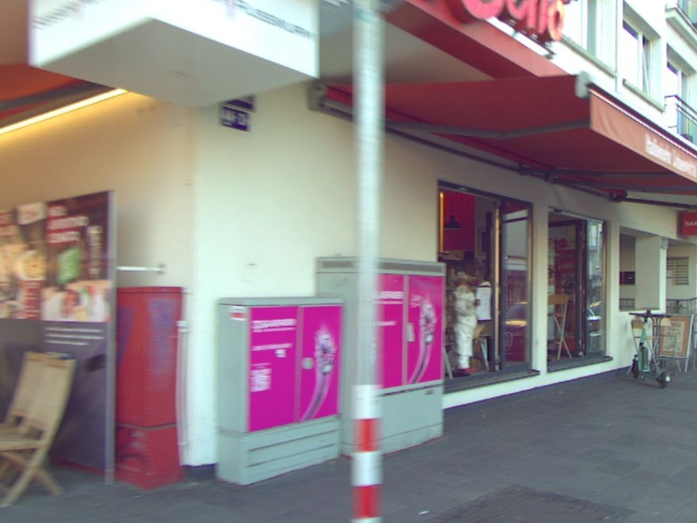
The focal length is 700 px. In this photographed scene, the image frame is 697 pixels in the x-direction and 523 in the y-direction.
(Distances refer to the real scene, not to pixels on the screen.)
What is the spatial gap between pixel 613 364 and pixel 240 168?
8838 mm

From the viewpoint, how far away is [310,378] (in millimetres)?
5802

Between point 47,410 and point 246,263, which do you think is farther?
point 246,263

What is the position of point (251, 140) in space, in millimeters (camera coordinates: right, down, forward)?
(-799, -958, 5865)

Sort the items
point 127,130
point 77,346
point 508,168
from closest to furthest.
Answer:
point 77,346, point 127,130, point 508,168

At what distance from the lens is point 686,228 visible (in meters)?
15.4

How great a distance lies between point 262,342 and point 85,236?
5.38ft

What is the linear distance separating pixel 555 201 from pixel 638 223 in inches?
150

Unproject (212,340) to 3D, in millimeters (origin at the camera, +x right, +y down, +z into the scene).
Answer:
(-1065, 597, 5501)

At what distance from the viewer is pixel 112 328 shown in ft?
18.1

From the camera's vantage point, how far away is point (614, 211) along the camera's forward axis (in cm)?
1237

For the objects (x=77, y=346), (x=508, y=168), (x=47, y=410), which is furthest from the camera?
(x=508, y=168)

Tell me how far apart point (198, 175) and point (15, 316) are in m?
2.37

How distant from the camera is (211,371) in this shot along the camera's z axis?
18.0 ft

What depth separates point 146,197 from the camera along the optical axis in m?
5.85

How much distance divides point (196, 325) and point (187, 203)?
0.91m

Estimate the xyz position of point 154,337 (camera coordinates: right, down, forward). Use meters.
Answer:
(-1.44, 0.55, 5.23)

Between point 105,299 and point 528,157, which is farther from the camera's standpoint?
point 528,157

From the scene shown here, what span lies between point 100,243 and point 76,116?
1213 millimetres

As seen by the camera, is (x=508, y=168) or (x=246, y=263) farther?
(x=508, y=168)

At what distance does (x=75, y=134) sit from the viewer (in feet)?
21.7

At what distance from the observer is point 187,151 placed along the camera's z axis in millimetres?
5570

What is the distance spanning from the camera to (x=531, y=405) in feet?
29.5
